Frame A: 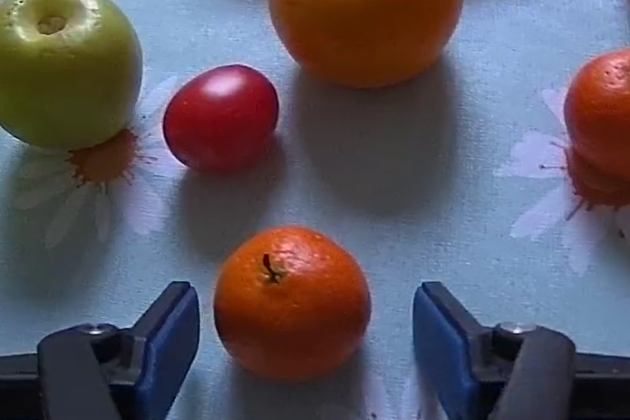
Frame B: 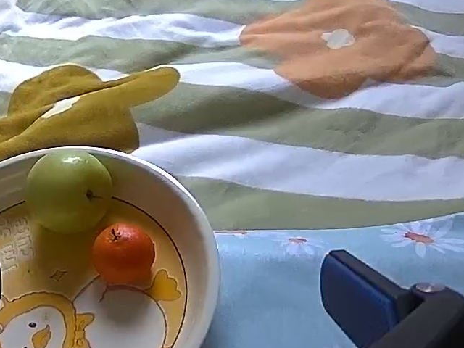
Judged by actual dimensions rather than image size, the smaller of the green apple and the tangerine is the tangerine.
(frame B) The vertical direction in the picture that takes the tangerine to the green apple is up.
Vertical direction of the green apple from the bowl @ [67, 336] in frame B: up
